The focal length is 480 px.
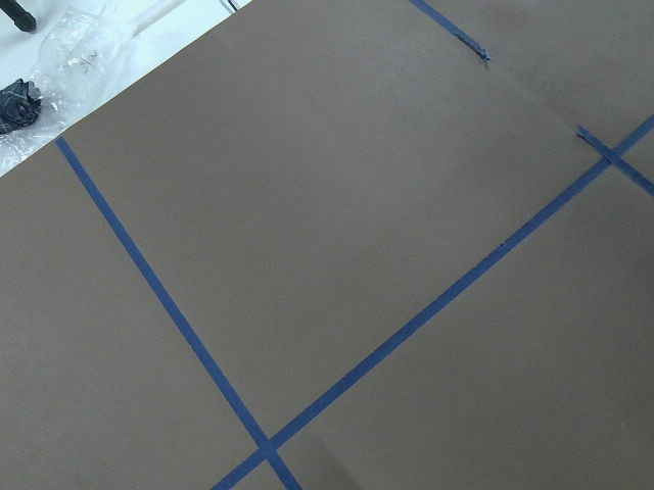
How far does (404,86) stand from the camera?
0.490 meters

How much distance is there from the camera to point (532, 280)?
41.1 centimetres

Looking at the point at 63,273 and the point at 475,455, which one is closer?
the point at 475,455

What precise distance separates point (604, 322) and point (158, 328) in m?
0.386

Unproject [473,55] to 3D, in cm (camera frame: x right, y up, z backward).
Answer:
(15.2, 20.0, -49.3)

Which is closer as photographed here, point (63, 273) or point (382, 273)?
point (382, 273)

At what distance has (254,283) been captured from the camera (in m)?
0.439

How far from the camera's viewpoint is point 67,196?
0.493 metres

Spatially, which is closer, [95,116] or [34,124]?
[95,116]

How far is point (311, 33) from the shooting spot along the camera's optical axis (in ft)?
1.729

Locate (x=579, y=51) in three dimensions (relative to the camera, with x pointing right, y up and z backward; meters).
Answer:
(0.256, 0.199, -0.480)

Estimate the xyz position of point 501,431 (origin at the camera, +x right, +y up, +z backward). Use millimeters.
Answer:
(137, -145, -375)

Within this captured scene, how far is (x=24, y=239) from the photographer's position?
483 mm

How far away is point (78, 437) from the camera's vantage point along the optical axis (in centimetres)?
41.1

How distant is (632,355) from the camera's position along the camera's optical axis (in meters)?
0.382

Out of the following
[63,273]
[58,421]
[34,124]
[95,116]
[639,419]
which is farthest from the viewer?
[34,124]

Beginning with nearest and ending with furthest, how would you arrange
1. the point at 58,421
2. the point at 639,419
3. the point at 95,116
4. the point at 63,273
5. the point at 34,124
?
the point at 639,419, the point at 58,421, the point at 63,273, the point at 95,116, the point at 34,124

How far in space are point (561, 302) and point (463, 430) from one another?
0.445 feet

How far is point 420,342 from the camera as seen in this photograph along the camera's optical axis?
405 mm

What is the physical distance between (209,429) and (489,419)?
230mm

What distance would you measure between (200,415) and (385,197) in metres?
0.256

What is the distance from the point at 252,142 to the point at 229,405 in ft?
0.846

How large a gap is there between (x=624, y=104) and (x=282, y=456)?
0.451m
